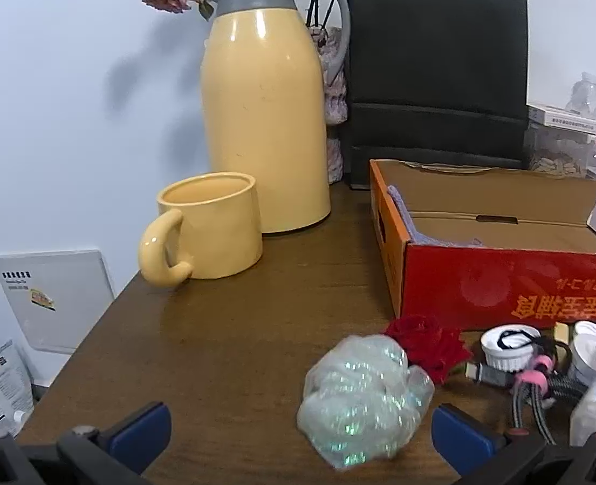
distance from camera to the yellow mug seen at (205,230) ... 0.35 meters
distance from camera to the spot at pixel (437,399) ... 0.22 meters
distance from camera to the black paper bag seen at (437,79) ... 0.51 meters
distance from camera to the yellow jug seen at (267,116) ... 0.40 meters
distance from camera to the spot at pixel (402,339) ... 0.23 meters
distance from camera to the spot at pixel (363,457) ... 0.17 meters
